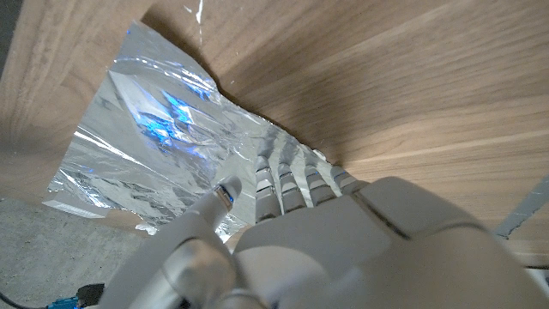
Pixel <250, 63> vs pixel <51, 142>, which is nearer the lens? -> pixel <250, 63>
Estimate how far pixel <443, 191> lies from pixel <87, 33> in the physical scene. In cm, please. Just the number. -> 32.5
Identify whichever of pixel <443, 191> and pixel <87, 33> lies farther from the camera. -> pixel <443, 191>
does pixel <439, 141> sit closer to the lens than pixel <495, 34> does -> no
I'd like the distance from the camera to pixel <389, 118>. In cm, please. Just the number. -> 13.8
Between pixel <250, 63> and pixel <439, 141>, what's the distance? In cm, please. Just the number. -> 15.3
